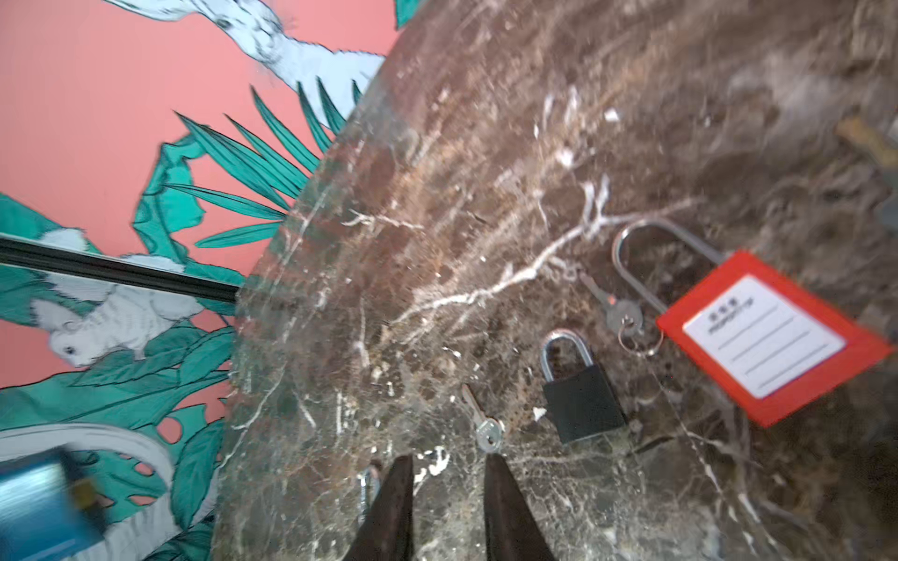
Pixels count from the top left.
Prompt: To get to the small silver key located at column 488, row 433, does the red padlock located at column 771, row 341 need to travel up or down in the frame?
a: up
b: down
Response: b: down

Prompt: Does the gripper have to shift right to be in line with the black padlock located at column 584, row 410, which stays put?
a: Yes
b: No
Response: a: Yes

Prompt: compared to the red padlock located at column 771, row 341, is the small silver key closer to or farther from the camera?
a: closer
b: farther
Response: b: farther

Prompt: Which side of the red padlock located at column 771, row 341 is the small silver key on in the image, left or right?
a: right
b: left
Response: b: left

